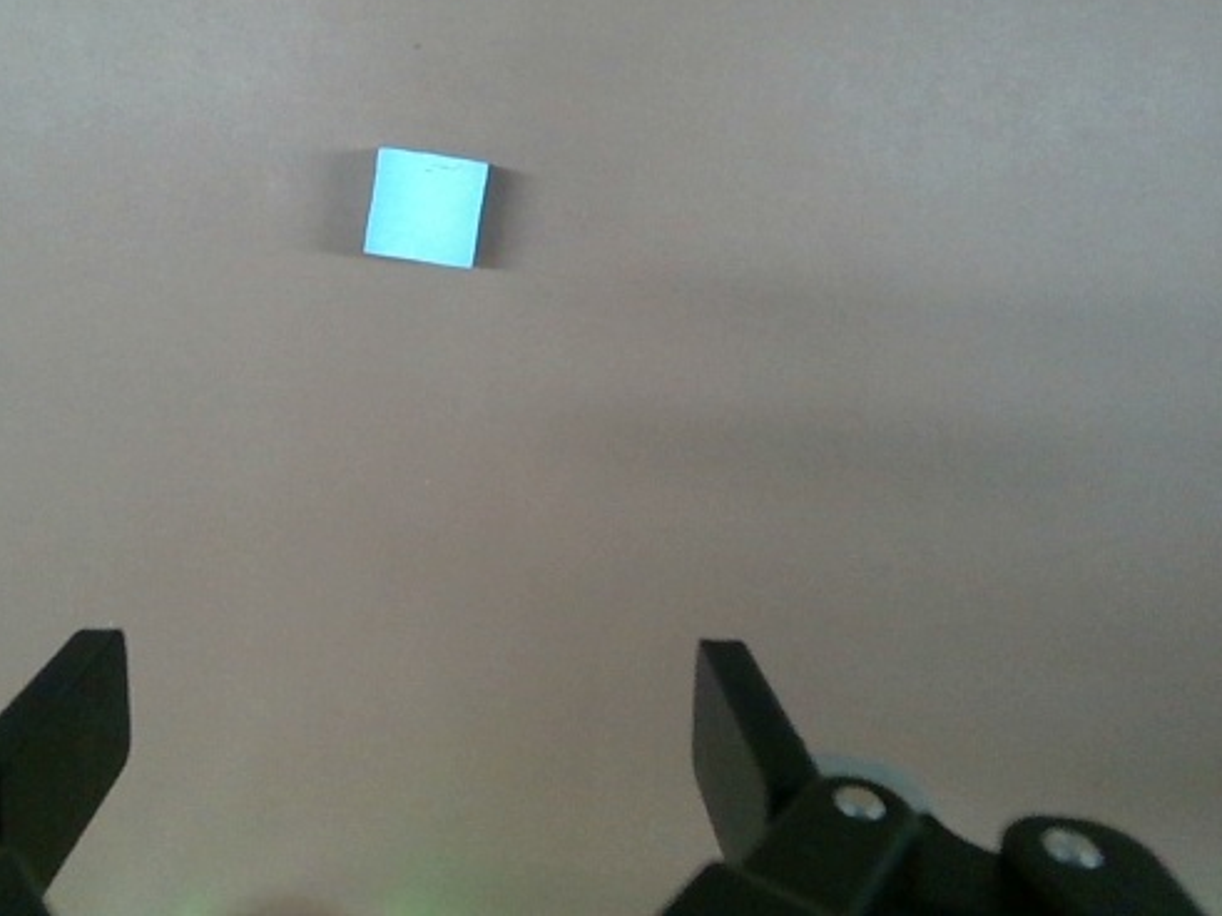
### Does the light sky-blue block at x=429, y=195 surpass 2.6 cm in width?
yes

